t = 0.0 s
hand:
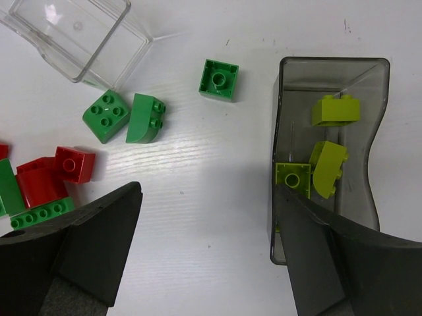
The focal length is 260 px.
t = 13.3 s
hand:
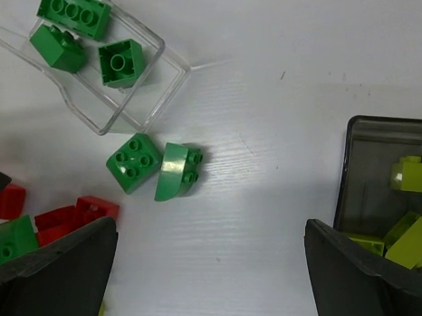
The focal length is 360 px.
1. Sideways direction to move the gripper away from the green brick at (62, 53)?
right
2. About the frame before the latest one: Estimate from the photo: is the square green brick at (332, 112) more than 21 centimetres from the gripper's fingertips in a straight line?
no
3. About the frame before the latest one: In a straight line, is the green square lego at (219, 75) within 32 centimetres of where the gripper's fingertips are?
yes
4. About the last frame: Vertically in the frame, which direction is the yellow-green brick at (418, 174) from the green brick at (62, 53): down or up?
down
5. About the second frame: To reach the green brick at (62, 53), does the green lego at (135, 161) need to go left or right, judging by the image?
left
